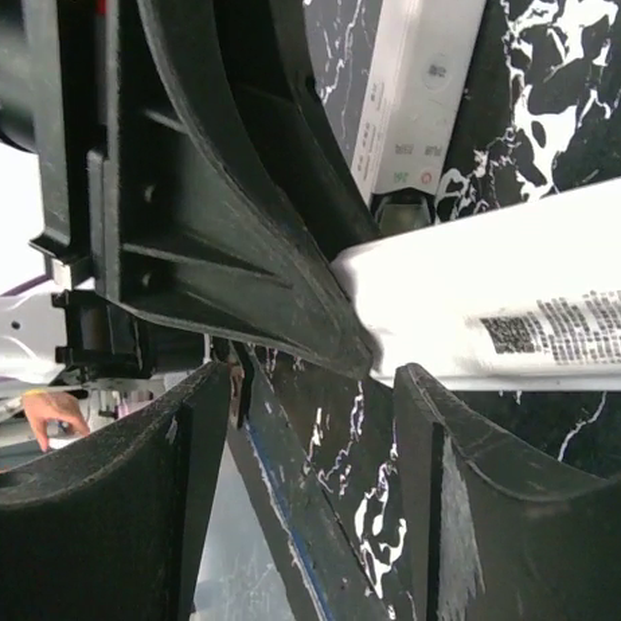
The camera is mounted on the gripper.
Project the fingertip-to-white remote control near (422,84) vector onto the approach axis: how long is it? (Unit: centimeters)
~10.9 centimetres
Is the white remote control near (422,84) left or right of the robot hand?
Right
